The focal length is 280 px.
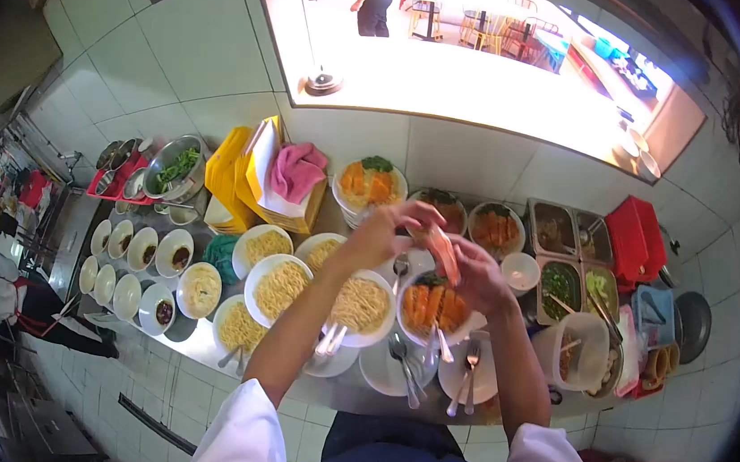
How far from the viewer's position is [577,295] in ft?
1.859

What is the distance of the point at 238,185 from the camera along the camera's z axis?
53.4 centimetres

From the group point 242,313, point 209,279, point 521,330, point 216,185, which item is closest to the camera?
point 521,330

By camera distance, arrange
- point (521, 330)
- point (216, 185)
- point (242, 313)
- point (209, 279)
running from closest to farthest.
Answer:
point (521, 330)
point (216, 185)
point (242, 313)
point (209, 279)

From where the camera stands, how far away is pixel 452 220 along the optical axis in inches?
27.46

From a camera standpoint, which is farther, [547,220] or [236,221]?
[547,220]

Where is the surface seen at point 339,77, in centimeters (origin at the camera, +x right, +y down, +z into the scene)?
(-6.9, -36.2, 57.1)

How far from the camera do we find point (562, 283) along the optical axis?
612mm

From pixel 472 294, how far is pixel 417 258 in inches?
11.02

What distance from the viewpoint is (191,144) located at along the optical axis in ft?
2.172

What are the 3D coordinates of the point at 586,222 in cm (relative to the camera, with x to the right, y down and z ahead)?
(72.9, -2.9, 71.4)

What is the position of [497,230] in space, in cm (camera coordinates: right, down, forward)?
(34.2, -0.3, 68.4)

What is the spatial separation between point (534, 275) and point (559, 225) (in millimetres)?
244

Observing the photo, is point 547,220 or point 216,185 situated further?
point 547,220

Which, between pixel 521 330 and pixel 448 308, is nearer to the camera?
pixel 521 330

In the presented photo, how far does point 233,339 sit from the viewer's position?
0.582 meters

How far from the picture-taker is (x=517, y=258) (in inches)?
23.46

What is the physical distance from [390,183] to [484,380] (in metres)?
0.516

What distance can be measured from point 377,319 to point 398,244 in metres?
0.258

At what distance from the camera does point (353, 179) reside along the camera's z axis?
2.078 ft

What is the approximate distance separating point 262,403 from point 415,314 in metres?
0.353

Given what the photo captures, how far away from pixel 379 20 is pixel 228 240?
2332mm

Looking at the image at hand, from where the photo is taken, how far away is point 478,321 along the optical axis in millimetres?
555
